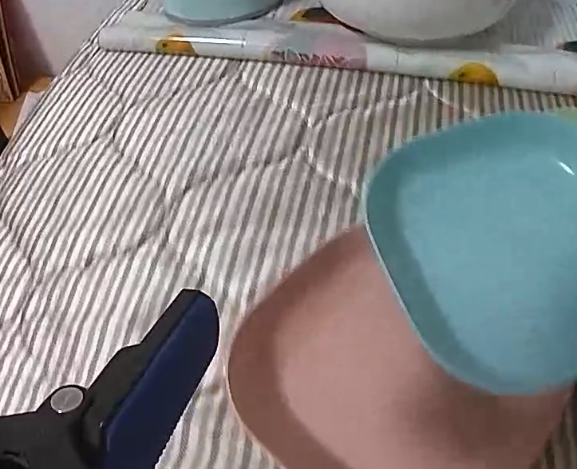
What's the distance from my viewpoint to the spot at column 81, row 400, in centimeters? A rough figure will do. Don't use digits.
Eight centimetres.

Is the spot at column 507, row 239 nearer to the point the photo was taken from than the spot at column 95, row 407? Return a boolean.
False

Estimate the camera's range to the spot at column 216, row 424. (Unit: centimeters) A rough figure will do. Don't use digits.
Twenty-three centimetres.

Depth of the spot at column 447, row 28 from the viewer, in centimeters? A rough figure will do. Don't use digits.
Thirty-two centimetres.

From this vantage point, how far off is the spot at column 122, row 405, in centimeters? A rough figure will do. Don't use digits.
Eight centimetres.

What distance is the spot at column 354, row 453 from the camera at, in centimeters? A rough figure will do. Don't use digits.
Twenty-one centimetres.

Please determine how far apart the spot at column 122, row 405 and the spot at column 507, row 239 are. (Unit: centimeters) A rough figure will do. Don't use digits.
Twenty centimetres.

